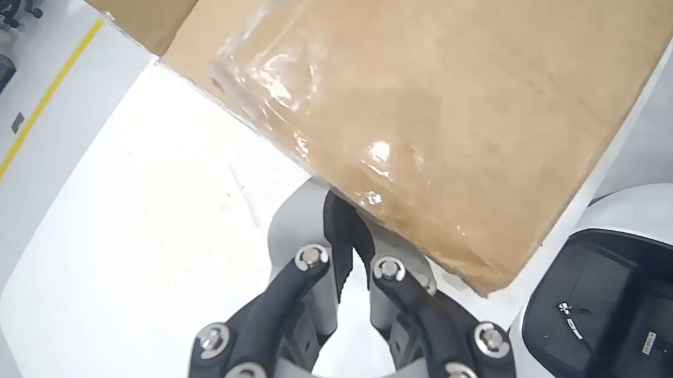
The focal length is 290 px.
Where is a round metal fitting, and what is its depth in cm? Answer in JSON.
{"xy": [313, 254], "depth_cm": 8.9}
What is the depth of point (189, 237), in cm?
34.5
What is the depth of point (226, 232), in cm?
33.4
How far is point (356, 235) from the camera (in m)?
0.11
